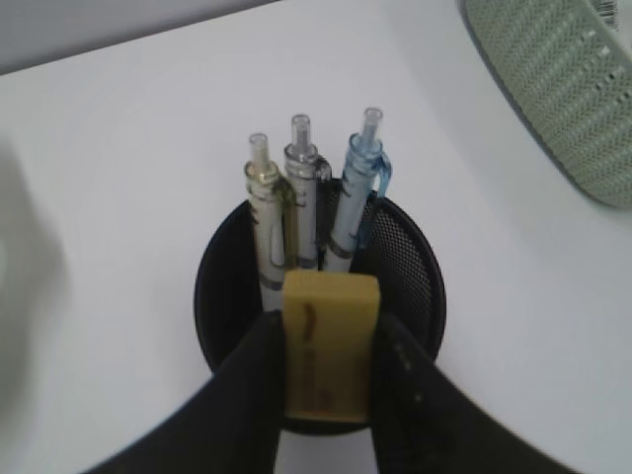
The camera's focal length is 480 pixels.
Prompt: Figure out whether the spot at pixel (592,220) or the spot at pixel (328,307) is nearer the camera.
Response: The spot at pixel (328,307)

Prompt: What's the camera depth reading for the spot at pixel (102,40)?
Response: About 287 mm

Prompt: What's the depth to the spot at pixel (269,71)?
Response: About 297 mm

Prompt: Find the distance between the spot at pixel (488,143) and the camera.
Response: About 299 mm

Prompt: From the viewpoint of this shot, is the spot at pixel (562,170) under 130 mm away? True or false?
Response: False

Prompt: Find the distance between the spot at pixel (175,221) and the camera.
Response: About 263 mm

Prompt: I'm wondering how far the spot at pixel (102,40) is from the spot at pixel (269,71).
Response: About 98 mm

